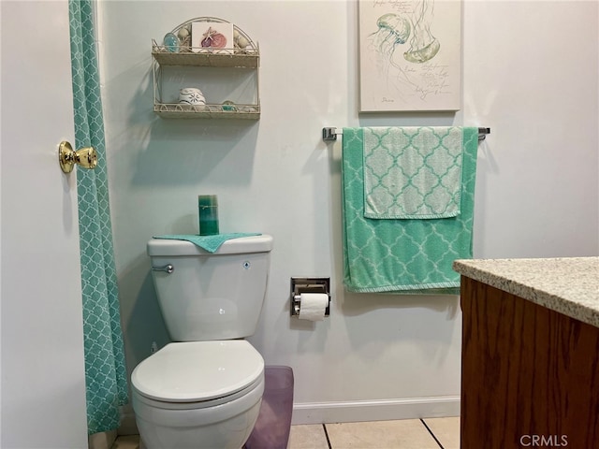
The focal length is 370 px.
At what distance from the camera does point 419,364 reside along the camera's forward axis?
5.28 ft

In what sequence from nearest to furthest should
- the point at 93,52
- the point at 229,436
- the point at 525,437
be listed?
the point at 525,437 → the point at 229,436 → the point at 93,52

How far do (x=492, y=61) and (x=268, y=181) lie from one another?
1.08m

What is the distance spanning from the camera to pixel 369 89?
4.88ft

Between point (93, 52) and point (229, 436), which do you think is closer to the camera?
point (229, 436)

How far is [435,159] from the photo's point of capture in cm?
148

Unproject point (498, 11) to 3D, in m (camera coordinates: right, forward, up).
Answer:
(0.83, 1.53, 0.89)

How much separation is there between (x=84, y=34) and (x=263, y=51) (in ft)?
2.07

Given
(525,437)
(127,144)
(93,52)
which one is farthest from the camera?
(127,144)

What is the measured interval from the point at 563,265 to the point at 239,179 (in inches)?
44.3

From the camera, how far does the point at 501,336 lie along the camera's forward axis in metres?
0.64

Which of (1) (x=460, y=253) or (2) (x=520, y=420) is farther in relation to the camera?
(1) (x=460, y=253)

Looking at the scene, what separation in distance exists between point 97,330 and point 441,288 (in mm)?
1289

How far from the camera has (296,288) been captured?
5.04 feet

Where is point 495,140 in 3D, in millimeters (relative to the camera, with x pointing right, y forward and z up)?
(842, 1569, 360)

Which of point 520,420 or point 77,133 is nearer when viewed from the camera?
point 520,420

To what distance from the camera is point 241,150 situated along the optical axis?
150 centimetres

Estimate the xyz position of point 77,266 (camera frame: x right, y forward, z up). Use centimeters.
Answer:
(-47, 77, -9)

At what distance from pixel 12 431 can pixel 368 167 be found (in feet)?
4.18

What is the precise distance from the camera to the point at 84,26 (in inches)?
47.7

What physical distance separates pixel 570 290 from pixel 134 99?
1516 mm

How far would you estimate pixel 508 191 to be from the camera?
5.21 feet

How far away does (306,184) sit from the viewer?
153 cm
